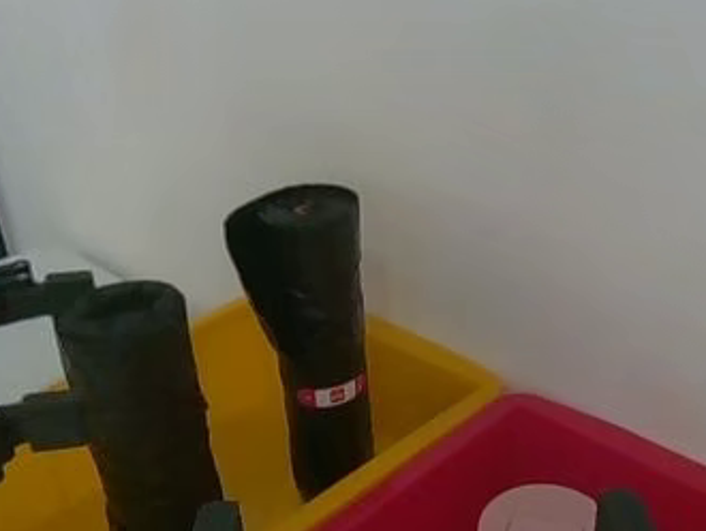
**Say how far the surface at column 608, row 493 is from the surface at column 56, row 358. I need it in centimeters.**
about 50.6 centimeters

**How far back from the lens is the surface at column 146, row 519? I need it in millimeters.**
about 330 millimeters

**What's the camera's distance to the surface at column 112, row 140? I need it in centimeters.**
about 63.7 centimeters

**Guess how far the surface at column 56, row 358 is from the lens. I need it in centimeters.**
about 59.9 centimeters

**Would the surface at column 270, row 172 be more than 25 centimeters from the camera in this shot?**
yes

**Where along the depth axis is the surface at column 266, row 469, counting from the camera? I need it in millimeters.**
about 469 millimeters

